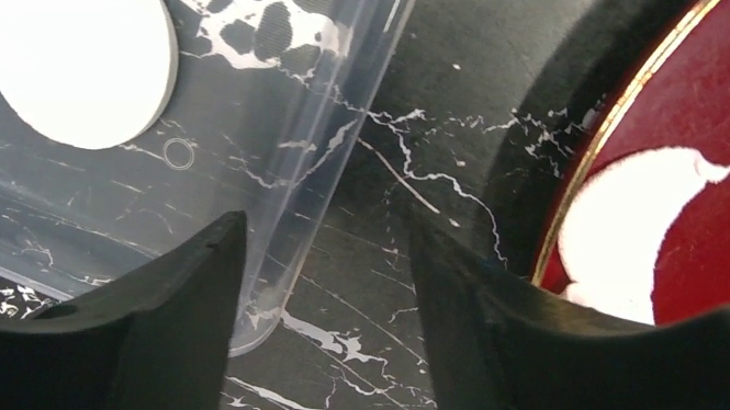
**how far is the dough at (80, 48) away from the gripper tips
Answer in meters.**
0.094 m

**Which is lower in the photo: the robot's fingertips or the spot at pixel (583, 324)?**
the spot at pixel (583, 324)

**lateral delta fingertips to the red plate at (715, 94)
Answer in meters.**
right: 0.108 m

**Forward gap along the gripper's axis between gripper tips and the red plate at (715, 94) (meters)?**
0.016 m

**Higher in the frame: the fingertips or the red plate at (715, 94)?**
the red plate at (715, 94)

